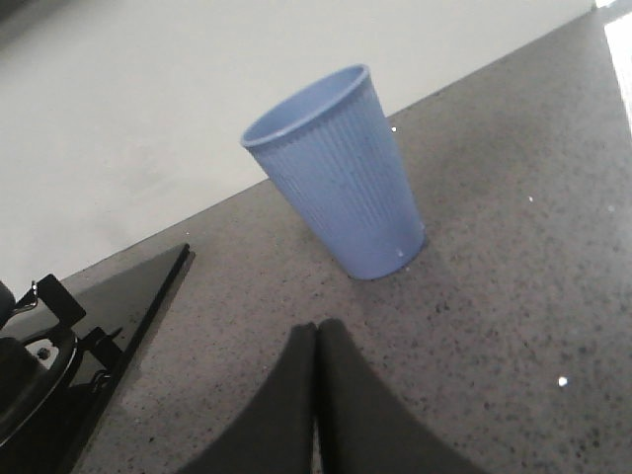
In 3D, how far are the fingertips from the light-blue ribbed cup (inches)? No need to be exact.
about 6 inches
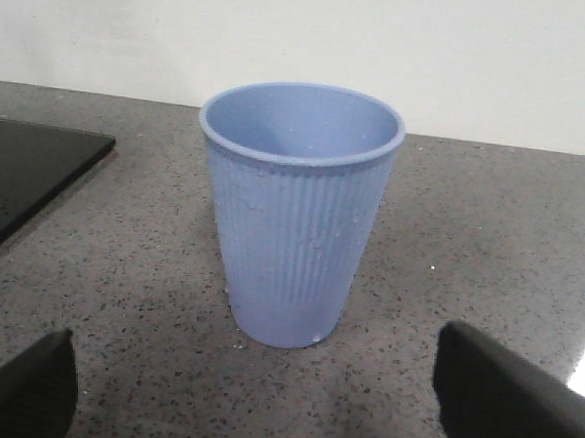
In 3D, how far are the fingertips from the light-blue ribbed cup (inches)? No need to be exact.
about 3 inches
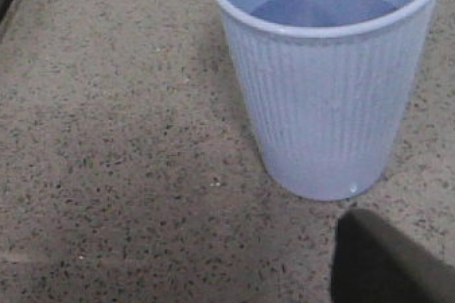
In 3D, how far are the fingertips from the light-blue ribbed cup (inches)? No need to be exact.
about 5 inches
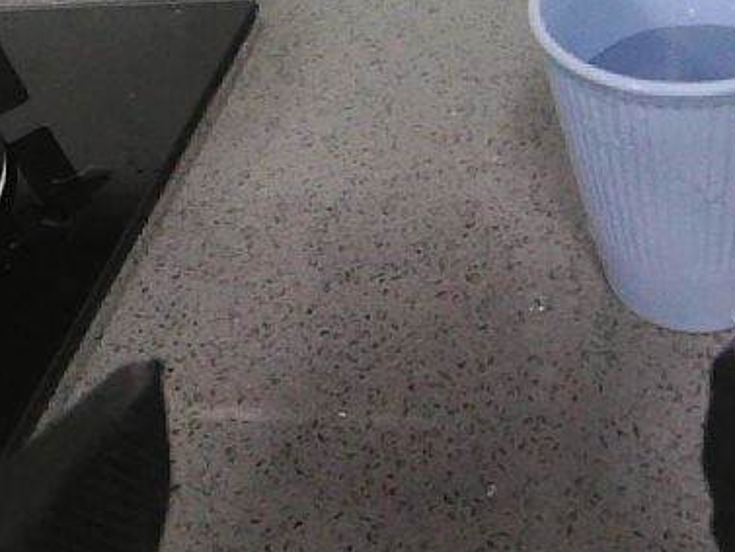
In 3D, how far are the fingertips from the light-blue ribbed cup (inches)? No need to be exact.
about 5 inches
